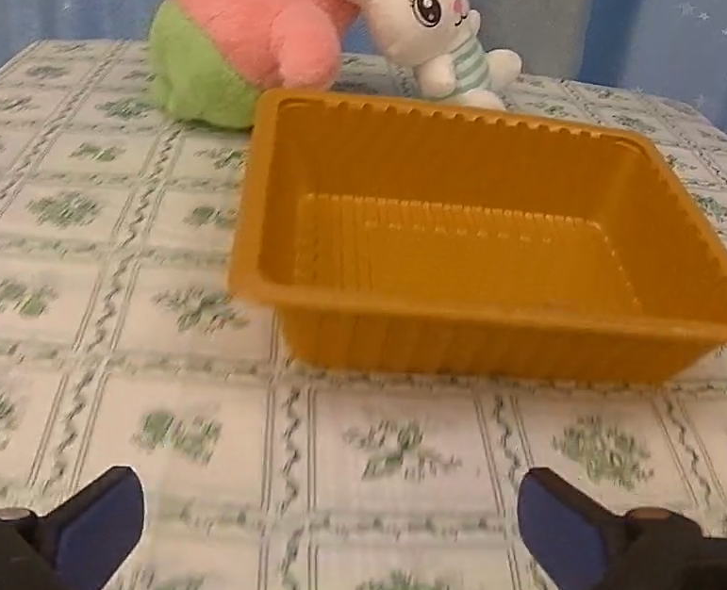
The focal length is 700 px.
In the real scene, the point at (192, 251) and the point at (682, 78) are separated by 70.2 centimeters, point to point.
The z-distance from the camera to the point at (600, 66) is 83.1 centimeters.
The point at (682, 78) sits 81.1 centimeters from the camera.
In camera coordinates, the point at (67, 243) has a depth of 39.0 centimeters.
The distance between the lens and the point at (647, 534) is 9.0 centimeters.
